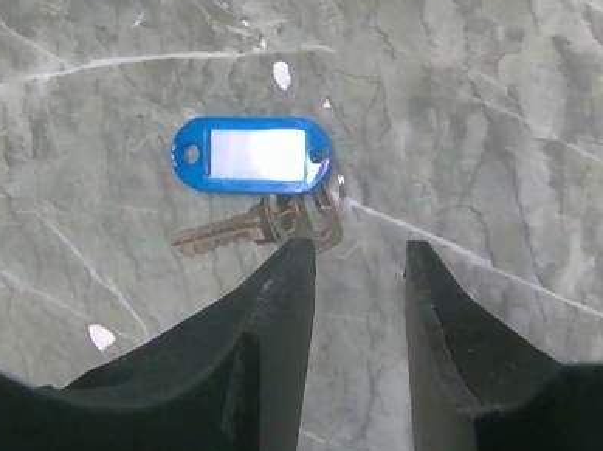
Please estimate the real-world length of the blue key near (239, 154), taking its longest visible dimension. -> I'd say 4.8 cm.
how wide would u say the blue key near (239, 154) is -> Somewhere near 2.2 cm.
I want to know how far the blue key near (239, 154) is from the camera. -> Around 19.7 cm.
